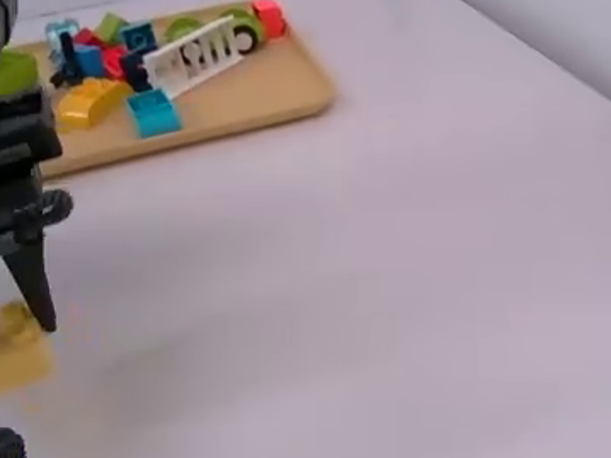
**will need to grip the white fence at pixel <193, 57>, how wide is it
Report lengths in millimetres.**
The white fence at pixel <193, 57>: about 41 millimetres.

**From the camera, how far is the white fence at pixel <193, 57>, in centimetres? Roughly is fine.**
Roughly 59 centimetres.

